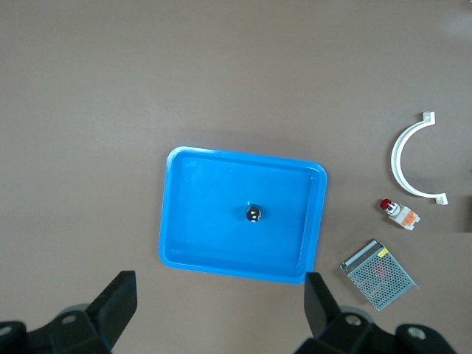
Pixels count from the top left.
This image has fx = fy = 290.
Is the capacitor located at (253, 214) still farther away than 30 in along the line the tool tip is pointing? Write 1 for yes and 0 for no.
0
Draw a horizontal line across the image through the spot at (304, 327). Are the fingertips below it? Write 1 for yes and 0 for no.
0.
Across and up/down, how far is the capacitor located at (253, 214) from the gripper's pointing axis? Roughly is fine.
You'd move 4 cm right and 4 cm down.
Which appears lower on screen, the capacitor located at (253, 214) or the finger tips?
The finger tips are lower in the frame.
